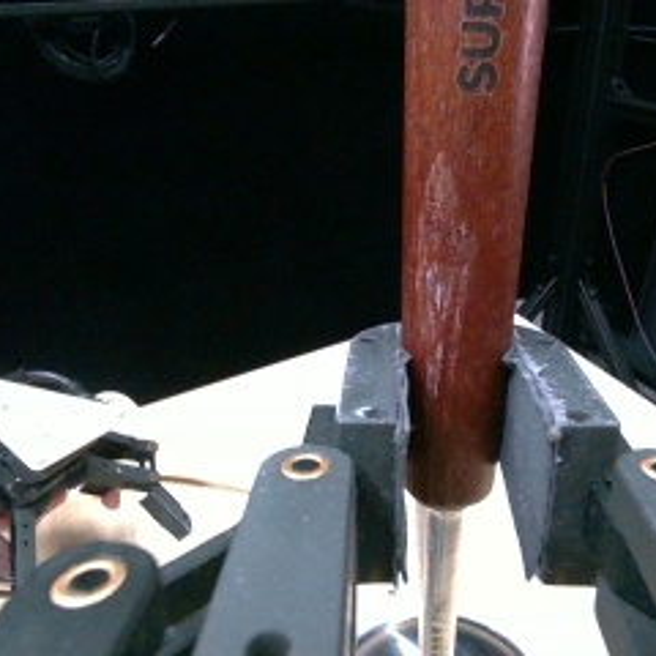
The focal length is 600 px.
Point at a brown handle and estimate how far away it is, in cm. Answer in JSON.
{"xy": [471, 36], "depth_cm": 7.2}
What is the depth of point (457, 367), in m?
0.089
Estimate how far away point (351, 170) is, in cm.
128.3
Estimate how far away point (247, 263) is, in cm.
126.2
